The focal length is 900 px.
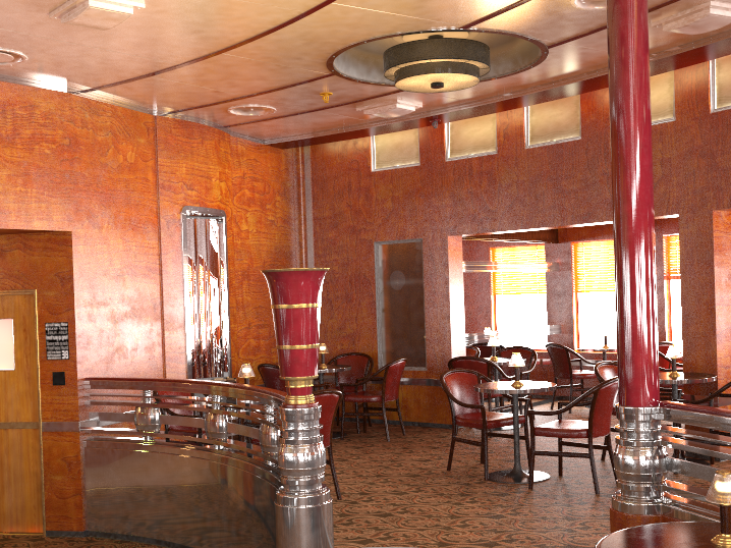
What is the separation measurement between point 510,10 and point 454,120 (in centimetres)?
332

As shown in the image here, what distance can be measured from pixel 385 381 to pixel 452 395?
1828 millimetres

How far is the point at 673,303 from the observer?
10.8m

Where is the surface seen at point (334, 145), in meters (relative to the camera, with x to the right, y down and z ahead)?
(-0.36, -1.49, 10.50)

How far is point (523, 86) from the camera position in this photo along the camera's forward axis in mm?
7798

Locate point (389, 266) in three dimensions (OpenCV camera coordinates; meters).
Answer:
(0.27, -0.08, 10.12)

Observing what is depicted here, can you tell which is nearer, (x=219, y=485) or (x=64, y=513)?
(x=219, y=485)

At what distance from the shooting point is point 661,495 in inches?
179

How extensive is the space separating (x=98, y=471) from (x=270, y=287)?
120 inches

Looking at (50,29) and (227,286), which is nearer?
(50,29)

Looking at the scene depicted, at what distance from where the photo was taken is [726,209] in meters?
7.28

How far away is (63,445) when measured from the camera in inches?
285

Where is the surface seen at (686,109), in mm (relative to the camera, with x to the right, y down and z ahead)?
(2678, -1369, 7557)

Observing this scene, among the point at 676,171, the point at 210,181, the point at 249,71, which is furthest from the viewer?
the point at 210,181

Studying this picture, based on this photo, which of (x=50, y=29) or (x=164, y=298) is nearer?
(x=50, y=29)

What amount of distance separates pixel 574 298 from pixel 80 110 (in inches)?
267

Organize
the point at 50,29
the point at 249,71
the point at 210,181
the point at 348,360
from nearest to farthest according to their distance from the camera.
the point at 50,29 < the point at 249,71 < the point at 210,181 < the point at 348,360

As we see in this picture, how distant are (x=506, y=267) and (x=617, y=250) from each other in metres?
6.13

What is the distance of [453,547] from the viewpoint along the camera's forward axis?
5129 millimetres

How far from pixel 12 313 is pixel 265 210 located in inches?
129

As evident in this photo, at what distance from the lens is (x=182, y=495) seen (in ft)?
21.9

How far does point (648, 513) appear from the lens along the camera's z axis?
448 cm

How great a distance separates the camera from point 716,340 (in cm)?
734
